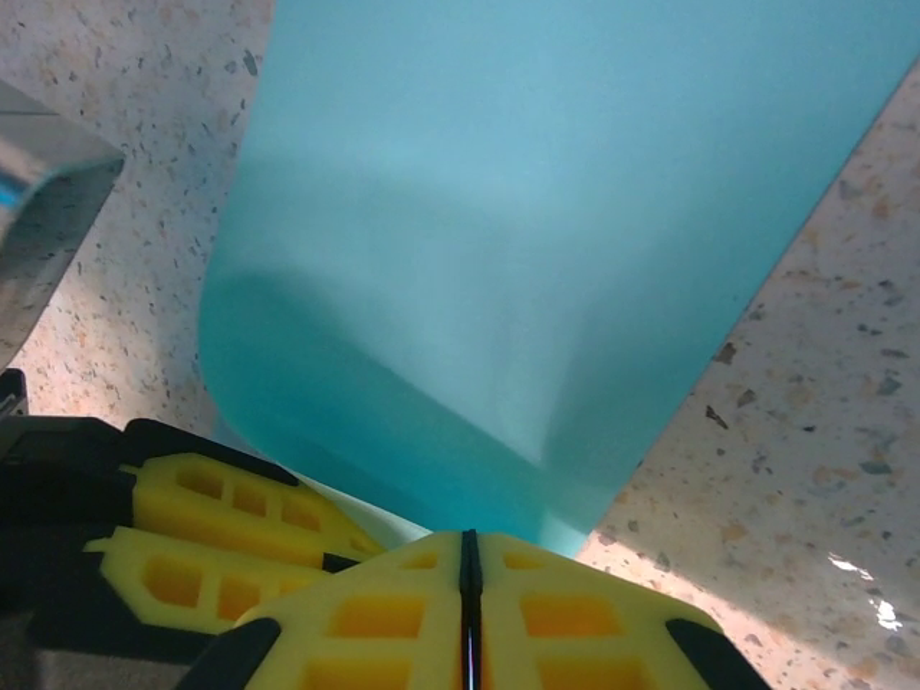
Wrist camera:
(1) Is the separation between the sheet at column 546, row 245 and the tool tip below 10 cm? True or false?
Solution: True
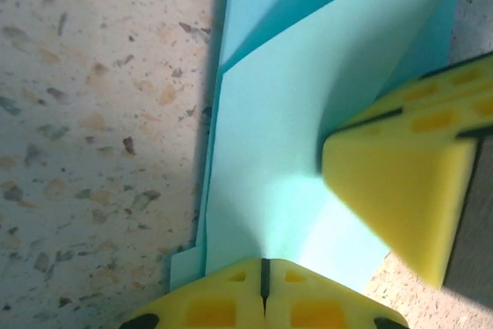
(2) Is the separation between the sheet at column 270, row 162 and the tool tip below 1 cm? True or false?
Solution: False
